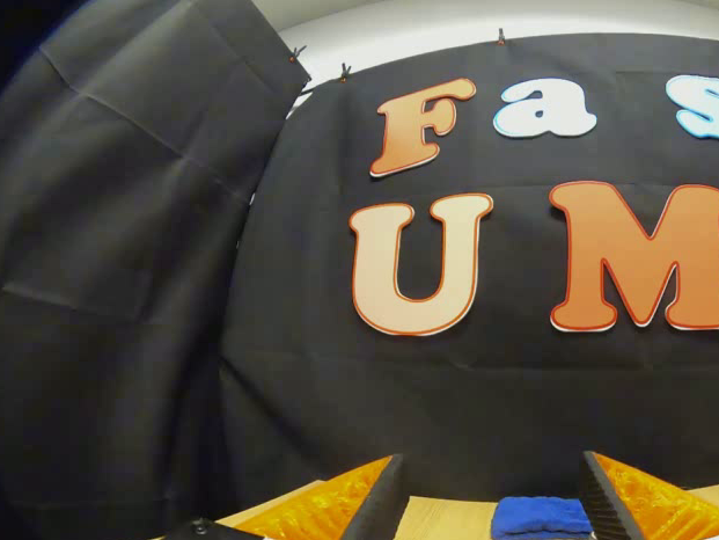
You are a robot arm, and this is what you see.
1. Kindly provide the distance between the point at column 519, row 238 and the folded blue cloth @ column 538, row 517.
53.8 centimeters
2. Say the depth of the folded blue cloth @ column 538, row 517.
37.8 centimeters
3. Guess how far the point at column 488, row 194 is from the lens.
68.3 centimeters
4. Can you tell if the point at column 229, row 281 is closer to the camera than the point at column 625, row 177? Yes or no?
No
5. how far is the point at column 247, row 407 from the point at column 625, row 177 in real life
97.3 centimeters
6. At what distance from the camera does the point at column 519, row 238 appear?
61.3 centimeters
